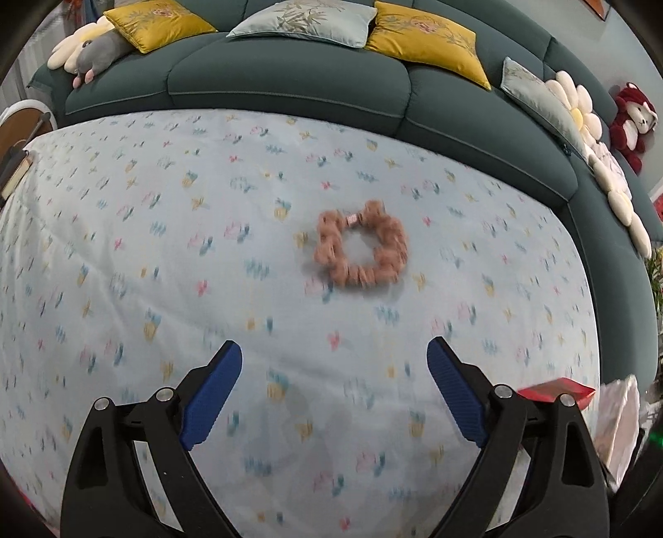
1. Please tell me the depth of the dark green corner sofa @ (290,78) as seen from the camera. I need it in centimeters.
50.5 cm
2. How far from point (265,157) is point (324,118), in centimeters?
45.7 cm
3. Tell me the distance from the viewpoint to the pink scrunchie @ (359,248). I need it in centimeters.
19.9 cm
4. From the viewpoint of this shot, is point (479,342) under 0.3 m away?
yes
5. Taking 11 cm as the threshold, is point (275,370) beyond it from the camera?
yes
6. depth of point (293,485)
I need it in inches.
4.6 in
